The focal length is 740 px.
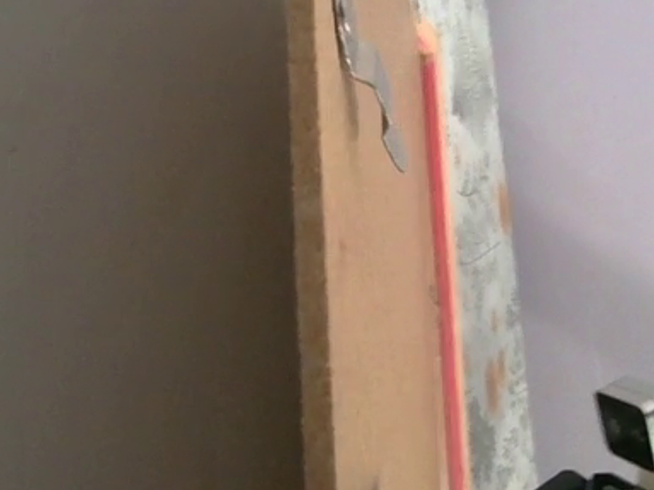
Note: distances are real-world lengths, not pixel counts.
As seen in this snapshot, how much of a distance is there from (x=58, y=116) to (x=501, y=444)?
0.453m

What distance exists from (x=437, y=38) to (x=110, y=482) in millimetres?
384

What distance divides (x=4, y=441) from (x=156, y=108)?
88 millimetres

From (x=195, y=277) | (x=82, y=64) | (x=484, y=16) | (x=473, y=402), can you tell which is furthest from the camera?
(x=484, y=16)

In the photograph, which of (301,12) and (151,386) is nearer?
(301,12)

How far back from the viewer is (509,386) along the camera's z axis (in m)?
0.580

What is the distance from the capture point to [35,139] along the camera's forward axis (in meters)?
0.145

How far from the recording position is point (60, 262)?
0.147 metres

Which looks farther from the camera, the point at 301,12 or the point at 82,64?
the point at 82,64

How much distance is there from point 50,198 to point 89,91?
2.8 cm

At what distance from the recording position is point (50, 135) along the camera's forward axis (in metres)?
0.149

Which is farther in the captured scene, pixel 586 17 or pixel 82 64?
pixel 586 17

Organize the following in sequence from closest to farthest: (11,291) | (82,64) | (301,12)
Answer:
1. (301,12)
2. (11,291)
3. (82,64)

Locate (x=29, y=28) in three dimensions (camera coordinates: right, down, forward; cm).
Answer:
(-5.8, -4.2, 14.8)

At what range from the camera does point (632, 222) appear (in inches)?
25.99

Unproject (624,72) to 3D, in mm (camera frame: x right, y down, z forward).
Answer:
(263, -152, 654)

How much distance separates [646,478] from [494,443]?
0.403 feet

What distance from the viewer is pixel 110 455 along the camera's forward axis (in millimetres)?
152

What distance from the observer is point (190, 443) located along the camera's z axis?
17.7 centimetres

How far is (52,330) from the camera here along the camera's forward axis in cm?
14.3

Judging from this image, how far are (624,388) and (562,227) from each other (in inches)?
11.26

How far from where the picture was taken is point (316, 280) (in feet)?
0.225

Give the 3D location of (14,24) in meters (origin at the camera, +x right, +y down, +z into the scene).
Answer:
(-0.060, -0.042, 0.144)
